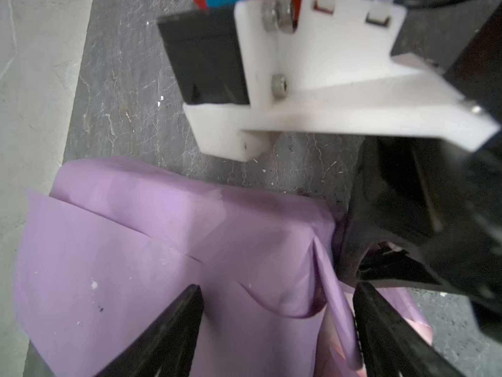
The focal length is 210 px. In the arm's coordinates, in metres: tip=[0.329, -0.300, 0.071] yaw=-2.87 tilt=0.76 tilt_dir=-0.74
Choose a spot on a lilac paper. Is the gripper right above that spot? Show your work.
Lilac paper: at (133, 232)
Where the gripper would land: (277, 301)
Offset right in the image ≈ -0.077 m
Offset up in the image ≈ 0.027 m
Image right, in the arm's axes = (cos(yaw), sin(yaw)) = (cos(-2.87), sin(-2.87)) = (-0.963, -0.268)
Image up, in the arm's axes = (-sin(yaw), cos(yaw)) = (0.268, -0.963)
Move = offset right · image right + offset up · image up = -0.077 · (-0.963, -0.268) + 0.027 · (0.268, -0.963) = (0.081, -0.005) m
New position = tip + move = (0.329, -0.300) + (0.081, -0.005) = (0.410, -0.305) m
Distance to move = √(0.081² + (-0.005)²) = 0.081 m
Lined up (within 0.02 m)? 0.081 ≥ 0.02, so no
